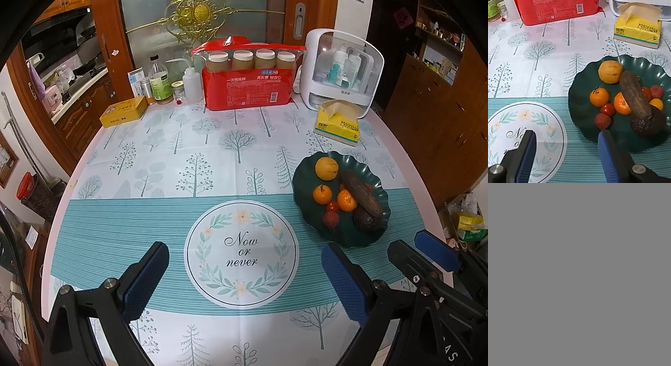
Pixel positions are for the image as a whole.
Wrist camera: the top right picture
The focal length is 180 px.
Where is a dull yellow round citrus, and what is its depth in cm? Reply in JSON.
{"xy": [610, 71], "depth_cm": 35.9}
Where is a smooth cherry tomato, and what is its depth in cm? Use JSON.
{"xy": [608, 109], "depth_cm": 32.9}
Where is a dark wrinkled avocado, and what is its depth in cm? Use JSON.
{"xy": [649, 124], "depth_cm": 26.9}
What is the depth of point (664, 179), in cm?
7.1
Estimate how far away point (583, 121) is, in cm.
33.2
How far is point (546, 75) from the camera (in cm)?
44.5
